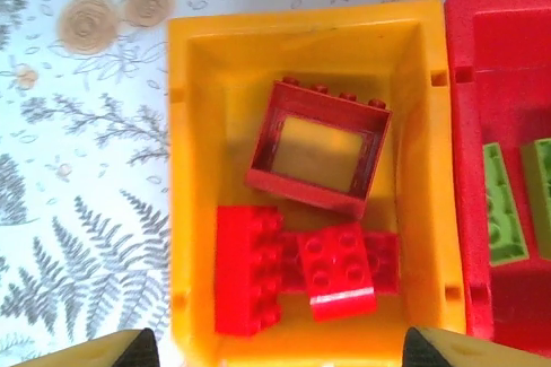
**To reach the long red brick at (251, 269), does the square red brick at (339, 273) need to go left or right, judging by the image?**
Left

**Regarding the picture, is the long red brick at (251, 269) down or up from the yellow-orange bin at (193, 165)?**
Down

**Which way along the image's horizontal axis does the square red brick at (339, 273) need to go to meet the yellow-orange bin at (193, 165)? Reply with left or right.**
Left

**To withdraw sideways from the red bin at (540, 52), should the gripper move to the left or to the right?**
Left

**Gripper should approach the red bin at (540, 52). Up or down in the image?**
Up

**I need the image direction: is the square red brick at (339, 273) up or down from the yellow-orange bin at (193, 165) in this shot?**
Down

